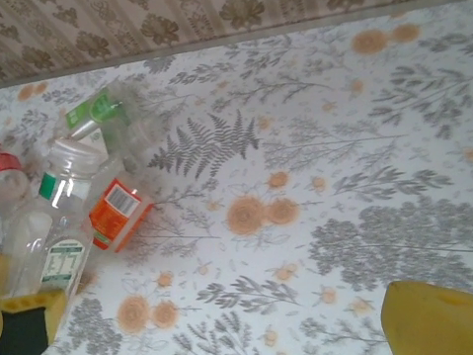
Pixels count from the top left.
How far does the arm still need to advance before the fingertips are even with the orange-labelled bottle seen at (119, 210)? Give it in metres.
0.313 m
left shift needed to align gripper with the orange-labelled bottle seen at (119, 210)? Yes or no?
yes
